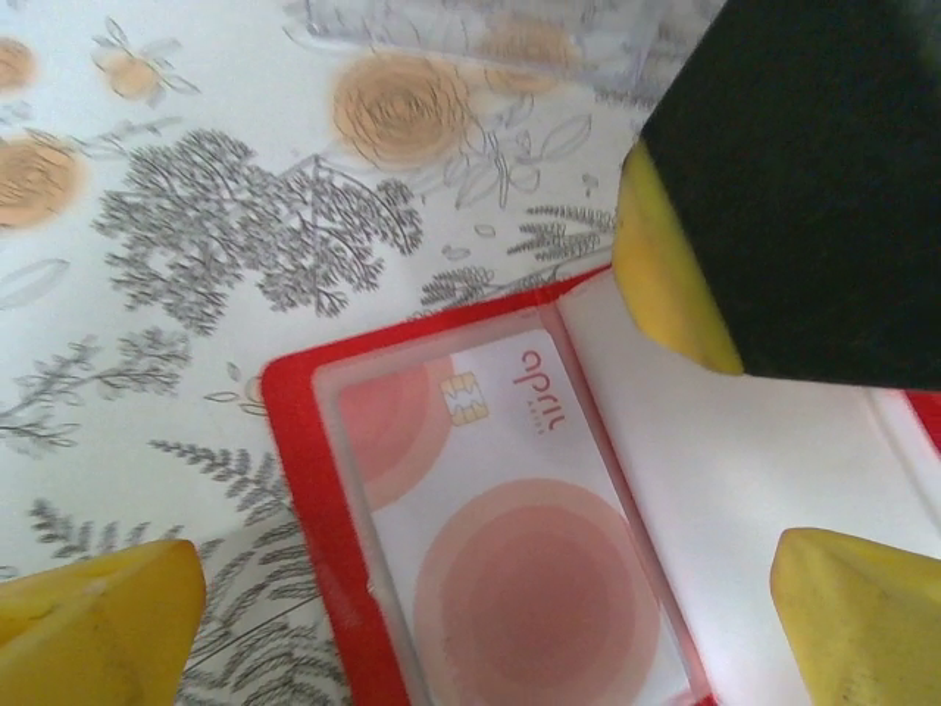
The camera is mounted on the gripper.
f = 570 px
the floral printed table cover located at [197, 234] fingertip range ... 12 cm
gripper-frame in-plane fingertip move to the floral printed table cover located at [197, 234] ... left 8 cm; up 3 cm
